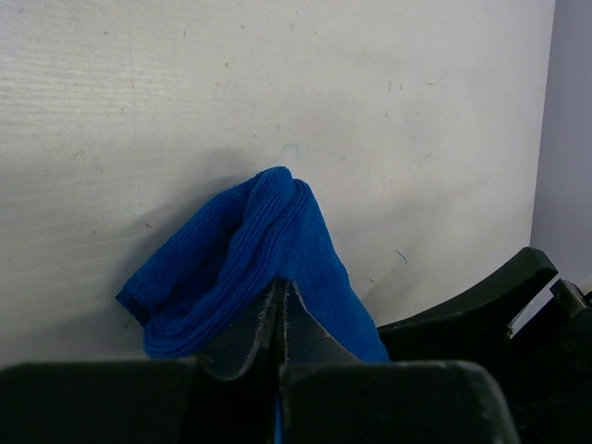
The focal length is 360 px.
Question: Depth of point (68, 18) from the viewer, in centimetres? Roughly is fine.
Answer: That's 12 cm.

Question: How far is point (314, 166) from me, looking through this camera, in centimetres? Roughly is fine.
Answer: 21 cm, roughly.

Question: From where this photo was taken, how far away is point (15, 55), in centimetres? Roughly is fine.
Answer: Somewhere near 11 cm.

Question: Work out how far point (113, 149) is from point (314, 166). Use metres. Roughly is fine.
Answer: roughly 0.11 m

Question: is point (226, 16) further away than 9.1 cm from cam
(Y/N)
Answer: Y

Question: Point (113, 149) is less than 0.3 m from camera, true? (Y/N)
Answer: Y

